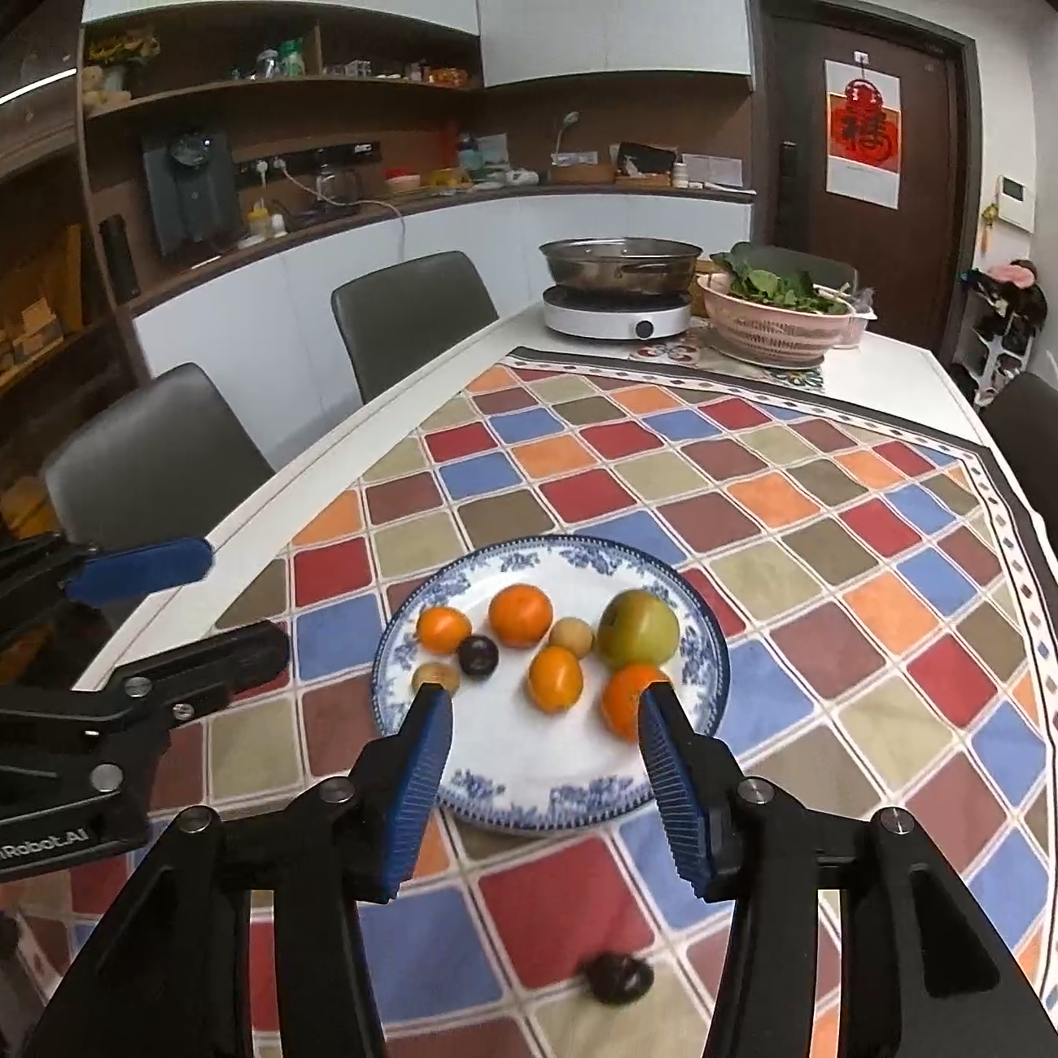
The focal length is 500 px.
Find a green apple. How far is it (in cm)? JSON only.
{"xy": [639, 630], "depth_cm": 27.1}
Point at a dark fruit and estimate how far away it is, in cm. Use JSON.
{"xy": [620, 978], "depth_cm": 15.5}
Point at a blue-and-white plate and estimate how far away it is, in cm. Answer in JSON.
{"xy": [521, 769], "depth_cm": 25.4}
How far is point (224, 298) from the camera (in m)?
0.762
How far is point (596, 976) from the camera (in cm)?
16.0
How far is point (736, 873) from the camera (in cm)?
6.0
